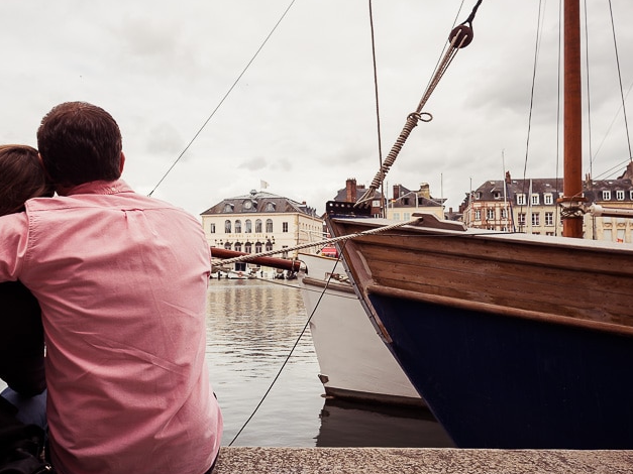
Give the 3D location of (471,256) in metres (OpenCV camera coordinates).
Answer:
(1.15, 0.15, 4.78)

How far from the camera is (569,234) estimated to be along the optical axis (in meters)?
6.60

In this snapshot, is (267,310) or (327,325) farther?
(267,310)

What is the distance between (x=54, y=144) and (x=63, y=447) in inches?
34.5

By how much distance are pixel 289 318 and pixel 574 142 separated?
20638 millimetres

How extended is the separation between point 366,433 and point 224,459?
674 centimetres

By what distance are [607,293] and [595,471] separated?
2.47m

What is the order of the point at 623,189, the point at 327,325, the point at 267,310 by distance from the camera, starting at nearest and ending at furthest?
the point at 327,325
the point at 267,310
the point at 623,189

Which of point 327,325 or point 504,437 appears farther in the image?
point 327,325

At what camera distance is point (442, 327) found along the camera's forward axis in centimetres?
499

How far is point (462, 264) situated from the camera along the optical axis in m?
4.82

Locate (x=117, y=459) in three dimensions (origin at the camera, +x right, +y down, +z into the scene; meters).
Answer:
(-0.57, 0.64, 1.72)

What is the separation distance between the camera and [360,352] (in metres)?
10.1

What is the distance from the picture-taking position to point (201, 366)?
186cm

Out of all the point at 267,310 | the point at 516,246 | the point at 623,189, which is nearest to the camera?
the point at 516,246

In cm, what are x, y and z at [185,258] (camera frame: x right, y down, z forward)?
(-38, 6, 176)

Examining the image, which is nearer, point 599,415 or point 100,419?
point 100,419

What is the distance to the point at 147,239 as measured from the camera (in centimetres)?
167

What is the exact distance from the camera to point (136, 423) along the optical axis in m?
1.69

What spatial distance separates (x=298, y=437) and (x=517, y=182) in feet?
245

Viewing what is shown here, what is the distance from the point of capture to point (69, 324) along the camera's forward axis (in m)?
1.59

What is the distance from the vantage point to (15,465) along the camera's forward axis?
1.62m

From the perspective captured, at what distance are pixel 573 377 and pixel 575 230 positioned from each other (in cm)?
239
